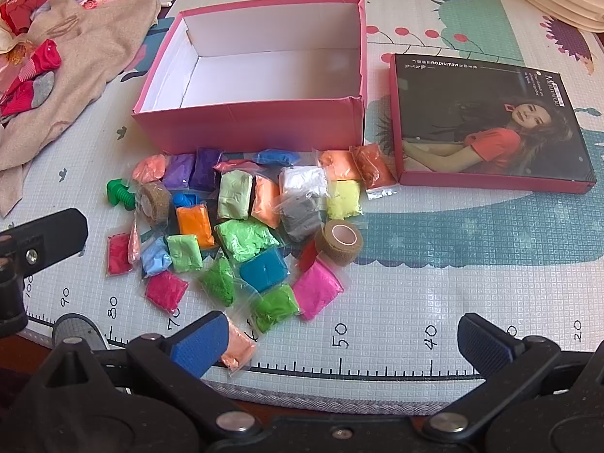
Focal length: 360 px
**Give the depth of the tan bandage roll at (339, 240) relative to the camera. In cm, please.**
38.9 cm

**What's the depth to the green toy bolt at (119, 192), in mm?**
436 mm

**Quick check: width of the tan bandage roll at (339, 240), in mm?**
48 mm

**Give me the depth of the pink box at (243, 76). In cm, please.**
51.9 cm

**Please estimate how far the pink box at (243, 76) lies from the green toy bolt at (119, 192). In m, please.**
0.260 m

